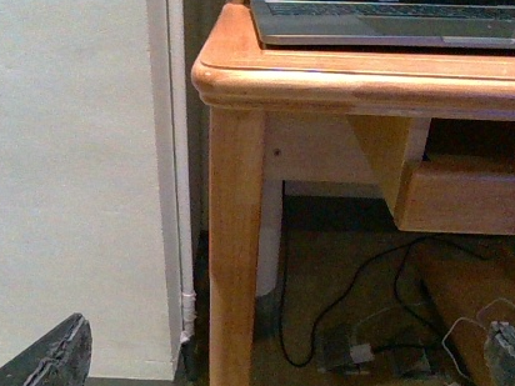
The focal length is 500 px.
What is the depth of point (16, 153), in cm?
67.7
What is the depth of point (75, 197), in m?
0.713
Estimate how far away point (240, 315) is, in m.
0.427
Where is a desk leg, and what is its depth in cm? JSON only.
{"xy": [236, 130], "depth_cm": 33.4}
